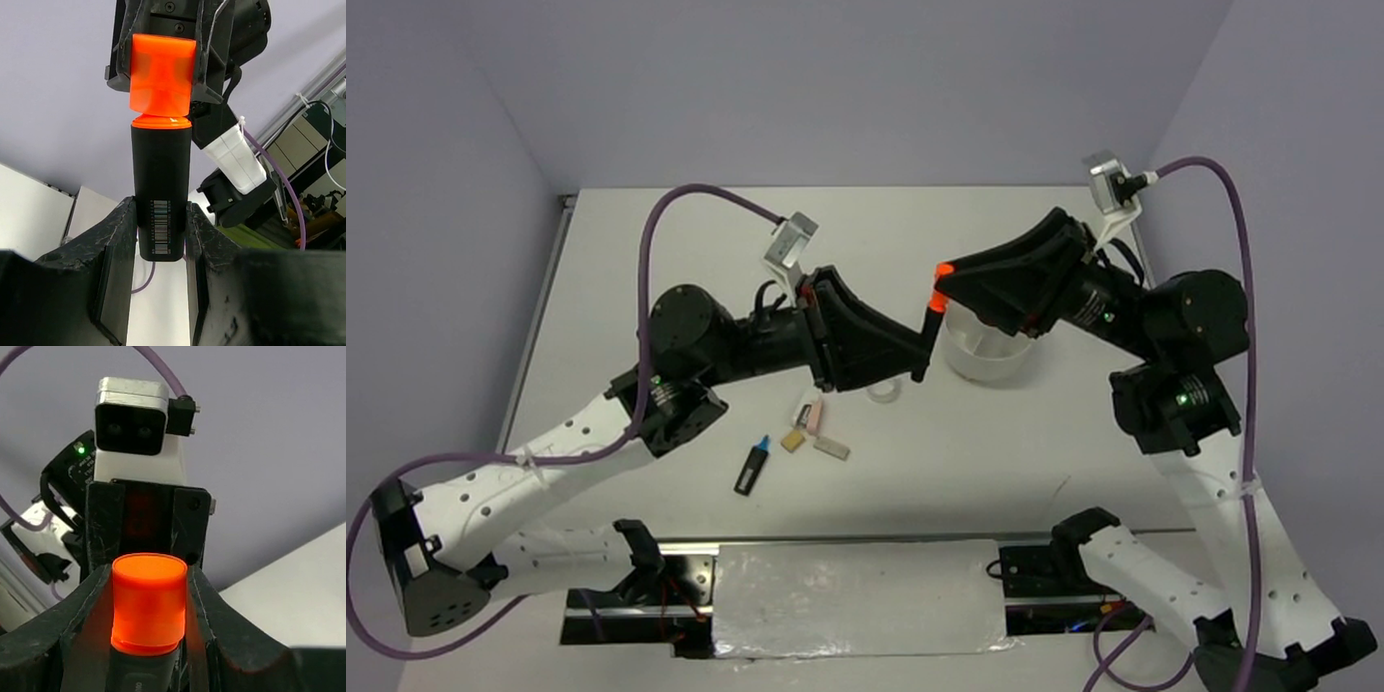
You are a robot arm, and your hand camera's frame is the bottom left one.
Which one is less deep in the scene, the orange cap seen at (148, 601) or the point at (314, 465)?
orange cap seen at (148, 601)
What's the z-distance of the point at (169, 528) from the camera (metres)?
0.238
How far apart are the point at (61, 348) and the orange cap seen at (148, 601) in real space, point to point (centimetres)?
67.3
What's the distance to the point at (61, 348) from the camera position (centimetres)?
69.8
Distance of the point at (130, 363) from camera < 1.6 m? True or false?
true
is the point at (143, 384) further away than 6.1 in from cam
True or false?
true
